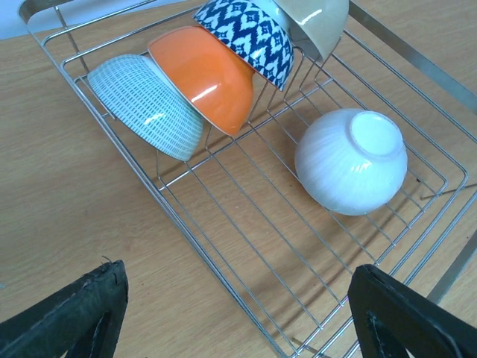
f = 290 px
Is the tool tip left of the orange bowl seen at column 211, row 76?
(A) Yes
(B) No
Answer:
(B)
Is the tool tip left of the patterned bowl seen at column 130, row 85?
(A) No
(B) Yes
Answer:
(A)
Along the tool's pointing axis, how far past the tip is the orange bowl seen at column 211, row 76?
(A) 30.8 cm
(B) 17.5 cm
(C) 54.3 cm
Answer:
(B)
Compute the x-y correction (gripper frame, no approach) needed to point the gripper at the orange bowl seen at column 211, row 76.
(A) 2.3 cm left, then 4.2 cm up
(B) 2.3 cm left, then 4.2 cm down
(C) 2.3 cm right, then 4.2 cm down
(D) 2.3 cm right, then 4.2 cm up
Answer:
(A)
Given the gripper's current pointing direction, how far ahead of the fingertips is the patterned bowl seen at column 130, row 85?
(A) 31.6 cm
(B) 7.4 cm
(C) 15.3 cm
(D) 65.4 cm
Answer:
(C)
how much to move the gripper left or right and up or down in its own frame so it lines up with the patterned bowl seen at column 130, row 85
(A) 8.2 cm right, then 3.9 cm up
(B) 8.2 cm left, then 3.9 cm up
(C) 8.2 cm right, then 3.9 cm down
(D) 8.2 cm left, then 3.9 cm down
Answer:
(B)
